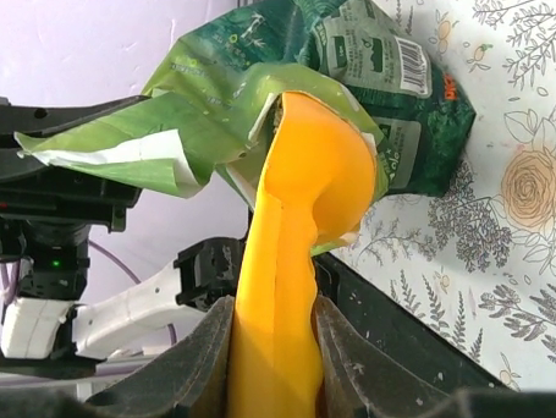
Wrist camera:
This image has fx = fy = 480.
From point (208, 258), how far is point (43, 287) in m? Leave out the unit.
0.174
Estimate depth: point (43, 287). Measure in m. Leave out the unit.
0.436
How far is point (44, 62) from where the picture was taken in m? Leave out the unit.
0.757
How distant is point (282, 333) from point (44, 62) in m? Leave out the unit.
0.776
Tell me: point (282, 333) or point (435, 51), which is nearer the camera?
point (282, 333)
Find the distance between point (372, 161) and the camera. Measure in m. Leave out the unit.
0.207
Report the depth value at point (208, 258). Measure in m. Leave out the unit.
0.541
